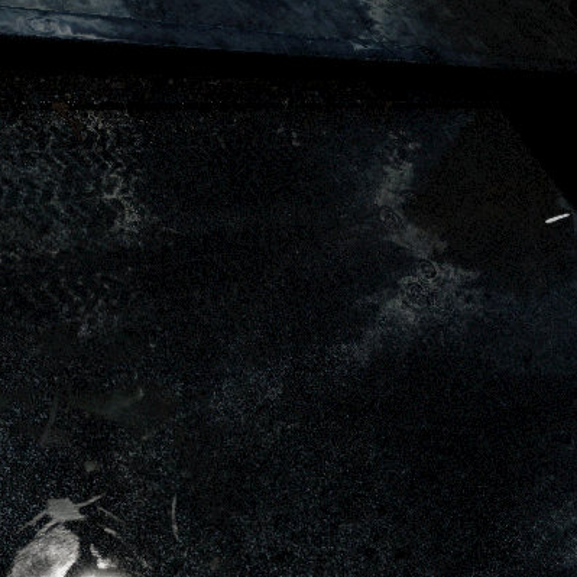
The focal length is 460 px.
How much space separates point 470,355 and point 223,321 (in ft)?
7.10

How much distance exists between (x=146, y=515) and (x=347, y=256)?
2533 mm

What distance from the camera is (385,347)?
3619 millimetres

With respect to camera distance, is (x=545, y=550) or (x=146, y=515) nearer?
(x=146, y=515)

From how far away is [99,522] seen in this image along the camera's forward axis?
90.3 inches

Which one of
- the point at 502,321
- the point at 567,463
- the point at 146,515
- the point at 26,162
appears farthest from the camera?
the point at 502,321

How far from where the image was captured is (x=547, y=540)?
322cm

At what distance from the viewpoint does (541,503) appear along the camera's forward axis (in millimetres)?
3367

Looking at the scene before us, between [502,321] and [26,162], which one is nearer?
[26,162]

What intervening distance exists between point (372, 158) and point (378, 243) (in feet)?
3.70

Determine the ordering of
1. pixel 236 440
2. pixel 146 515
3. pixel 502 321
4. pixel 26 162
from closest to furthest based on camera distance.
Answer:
pixel 146 515
pixel 236 440
pixel 26 162
pixel 502 321

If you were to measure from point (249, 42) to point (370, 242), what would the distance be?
2.22m

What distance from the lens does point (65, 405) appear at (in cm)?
255

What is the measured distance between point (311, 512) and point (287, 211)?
2401mm

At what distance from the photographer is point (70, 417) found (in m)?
2.52

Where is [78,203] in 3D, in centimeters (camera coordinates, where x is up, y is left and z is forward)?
(57, 146, 330)

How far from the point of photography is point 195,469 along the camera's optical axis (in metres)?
2.61

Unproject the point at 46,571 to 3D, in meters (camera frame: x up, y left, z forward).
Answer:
(-1.37, 1.16, 2.11)

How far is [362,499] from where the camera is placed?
9.43 ft

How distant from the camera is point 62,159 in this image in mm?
3449

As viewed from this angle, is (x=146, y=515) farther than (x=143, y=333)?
No

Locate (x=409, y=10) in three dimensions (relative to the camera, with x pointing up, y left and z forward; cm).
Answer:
(359, -159, 645)

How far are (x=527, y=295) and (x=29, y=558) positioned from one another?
460cm
